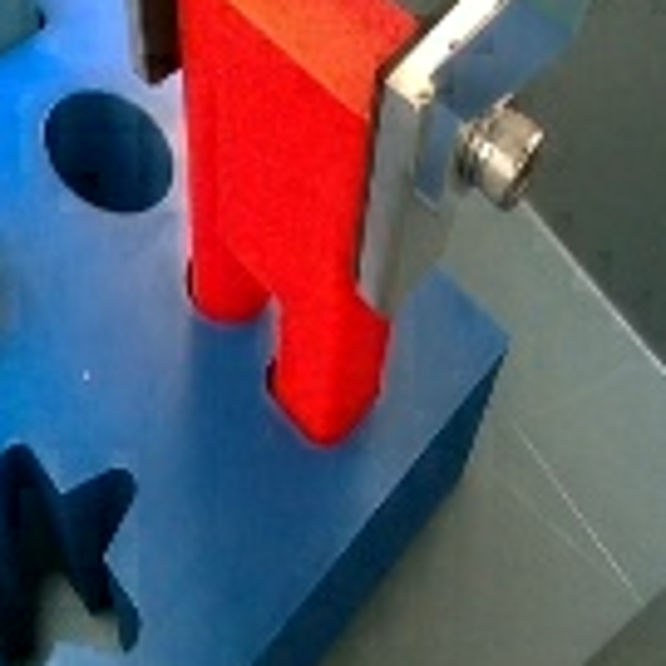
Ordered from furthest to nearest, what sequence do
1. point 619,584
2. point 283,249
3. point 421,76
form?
point 619,584 → point 283,249 → point 421,76

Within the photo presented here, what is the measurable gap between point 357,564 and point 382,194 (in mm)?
86

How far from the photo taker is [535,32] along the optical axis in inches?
3.92

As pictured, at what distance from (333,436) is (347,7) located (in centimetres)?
7.7

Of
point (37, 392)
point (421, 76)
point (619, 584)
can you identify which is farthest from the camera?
point (619, 584)

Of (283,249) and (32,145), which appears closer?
(283,249)

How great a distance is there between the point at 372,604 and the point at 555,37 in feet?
0.475

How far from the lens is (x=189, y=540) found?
6.48 inches

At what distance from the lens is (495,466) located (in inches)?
9.49

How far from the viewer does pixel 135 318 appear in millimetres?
188

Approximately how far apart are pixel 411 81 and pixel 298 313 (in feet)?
0.185

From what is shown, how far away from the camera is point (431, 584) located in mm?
221

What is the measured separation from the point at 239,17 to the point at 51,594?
13.2cm

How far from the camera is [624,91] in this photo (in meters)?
0.261

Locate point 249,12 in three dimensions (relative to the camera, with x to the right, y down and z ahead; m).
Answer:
(-0.014, -0.040, 0.126)

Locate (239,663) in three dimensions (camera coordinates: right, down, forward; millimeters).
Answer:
(-19, 49, 154)

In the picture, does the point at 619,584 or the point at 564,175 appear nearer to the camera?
the point at 619,584

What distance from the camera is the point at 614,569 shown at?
230 mm

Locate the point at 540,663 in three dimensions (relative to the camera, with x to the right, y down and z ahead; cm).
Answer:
(5.4, 6.6, 21.4)

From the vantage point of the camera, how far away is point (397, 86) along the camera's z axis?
10.6cm

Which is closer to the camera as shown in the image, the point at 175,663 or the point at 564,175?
the point at 175,663

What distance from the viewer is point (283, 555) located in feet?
0.545
